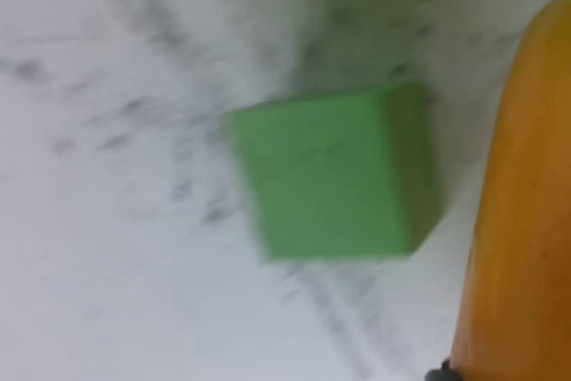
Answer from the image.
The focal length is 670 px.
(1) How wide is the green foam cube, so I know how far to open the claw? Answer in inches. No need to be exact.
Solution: 2
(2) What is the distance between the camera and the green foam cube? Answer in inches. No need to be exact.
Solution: 5
